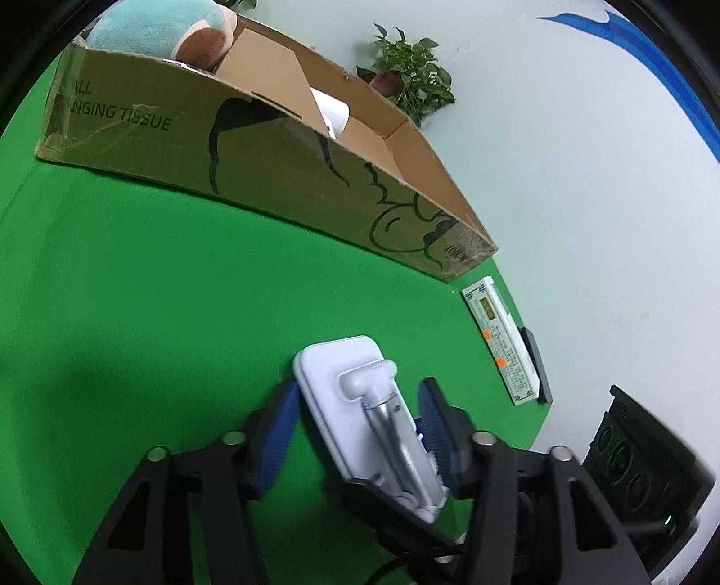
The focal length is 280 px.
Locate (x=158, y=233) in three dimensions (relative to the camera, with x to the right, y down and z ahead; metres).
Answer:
(-0.110, -0.042, 0.116)

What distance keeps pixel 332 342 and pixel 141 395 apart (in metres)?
0.10

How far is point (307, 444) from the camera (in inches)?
5.03

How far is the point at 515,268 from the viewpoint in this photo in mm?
708

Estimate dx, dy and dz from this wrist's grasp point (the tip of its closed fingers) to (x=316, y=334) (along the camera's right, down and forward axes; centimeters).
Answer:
(-2.7, -2.0, 3.5)

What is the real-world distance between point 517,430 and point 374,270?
304 mm

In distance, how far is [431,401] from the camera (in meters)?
0.10

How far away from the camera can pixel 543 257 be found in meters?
0.65

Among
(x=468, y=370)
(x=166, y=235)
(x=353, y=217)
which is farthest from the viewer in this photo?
(x=468, y=370)

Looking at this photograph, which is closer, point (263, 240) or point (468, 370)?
point (263, 240)

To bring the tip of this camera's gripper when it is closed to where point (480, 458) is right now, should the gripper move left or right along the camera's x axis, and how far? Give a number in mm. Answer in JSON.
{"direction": "right", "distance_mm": 38}

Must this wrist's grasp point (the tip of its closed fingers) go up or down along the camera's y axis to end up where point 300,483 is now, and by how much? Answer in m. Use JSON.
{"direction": "down", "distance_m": 0.050}

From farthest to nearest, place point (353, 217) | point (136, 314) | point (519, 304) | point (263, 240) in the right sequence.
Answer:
point (519, 304) > point (353, 217) > point (263, 240) > point (136, 314)

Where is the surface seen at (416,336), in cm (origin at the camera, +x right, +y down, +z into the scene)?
(5.0, 2.4, 24.3)

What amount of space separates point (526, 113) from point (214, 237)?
1071 mm

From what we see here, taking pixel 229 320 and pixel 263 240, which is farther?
pixel 263 240

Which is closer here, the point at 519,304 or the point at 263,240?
the point at 263,240

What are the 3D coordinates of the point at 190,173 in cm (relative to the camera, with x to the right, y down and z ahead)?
(-10.1, -8.1, 12.7)

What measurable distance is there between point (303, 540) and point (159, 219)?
0.18m

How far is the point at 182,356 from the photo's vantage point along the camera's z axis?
104mm

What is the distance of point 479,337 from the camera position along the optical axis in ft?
1.14

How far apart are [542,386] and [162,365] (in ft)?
1.95

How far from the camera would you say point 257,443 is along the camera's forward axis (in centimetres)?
7.6

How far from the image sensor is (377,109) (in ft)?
1.42

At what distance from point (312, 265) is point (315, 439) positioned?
11.6cm

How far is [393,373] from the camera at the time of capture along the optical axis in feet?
0.48

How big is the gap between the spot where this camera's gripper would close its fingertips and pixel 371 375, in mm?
9
